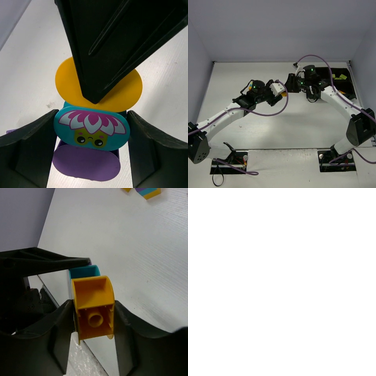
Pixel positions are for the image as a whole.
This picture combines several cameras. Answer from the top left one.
> What's the depth to the orange oval plastic brick at (129, 93)? No need to be exact.
It's 110 mm away.
> Need the purple oval plastic brick at (86, 167)'s length. No need to be exact.
Somewhere around 58 mm.
